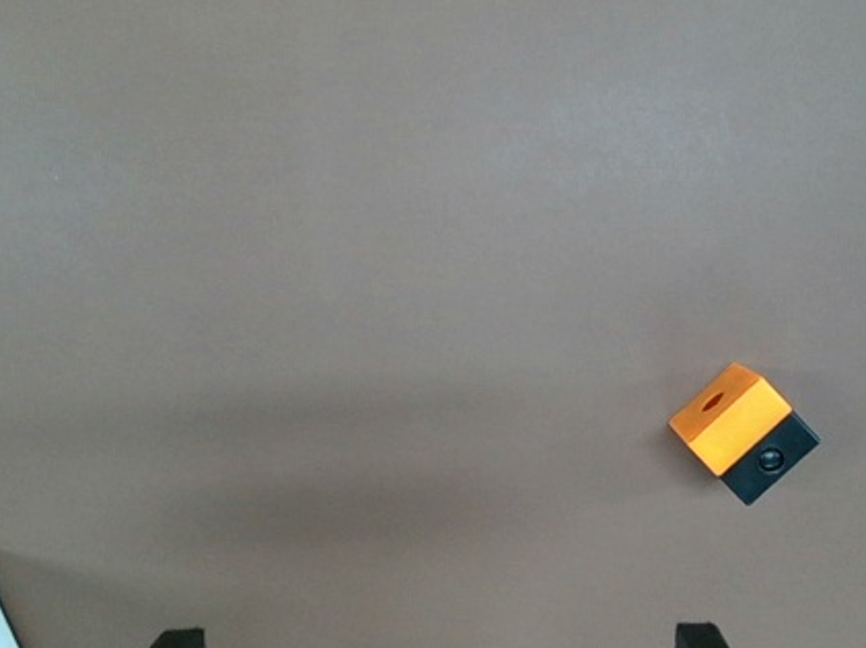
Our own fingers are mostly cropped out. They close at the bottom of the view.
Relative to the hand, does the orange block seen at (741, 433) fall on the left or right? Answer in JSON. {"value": "right"}
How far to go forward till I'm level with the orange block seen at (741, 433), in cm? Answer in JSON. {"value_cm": 39.8}
